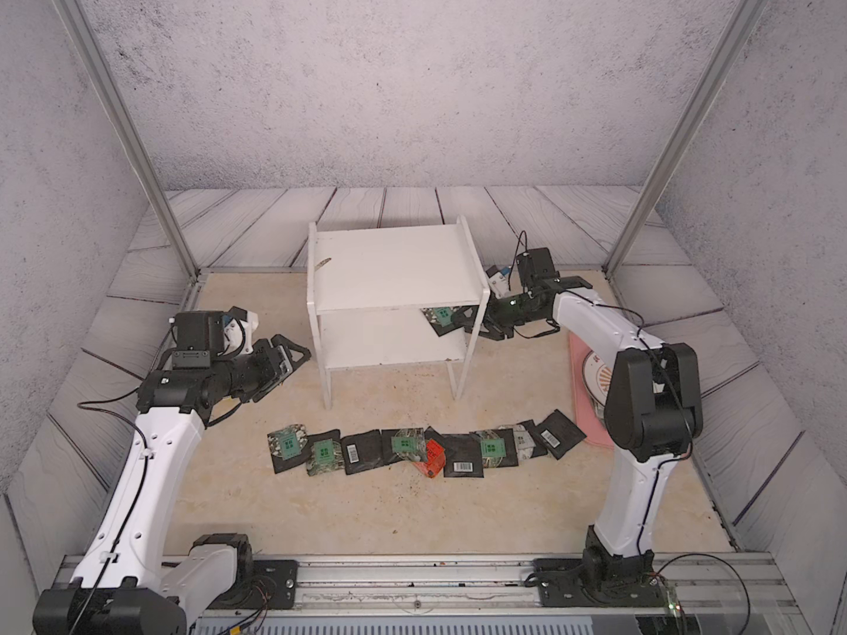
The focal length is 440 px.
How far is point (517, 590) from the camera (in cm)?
75.3
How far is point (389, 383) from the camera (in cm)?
100.8
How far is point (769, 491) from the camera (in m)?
0.781
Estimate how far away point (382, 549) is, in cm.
78.7
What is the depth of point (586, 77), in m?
0.892
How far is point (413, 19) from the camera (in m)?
0.815
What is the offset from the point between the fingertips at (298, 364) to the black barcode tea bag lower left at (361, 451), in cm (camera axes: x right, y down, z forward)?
10.5, 19.4, 13.1
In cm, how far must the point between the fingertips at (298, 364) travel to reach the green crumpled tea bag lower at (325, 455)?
23.8
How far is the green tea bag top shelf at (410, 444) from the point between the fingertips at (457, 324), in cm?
26.5
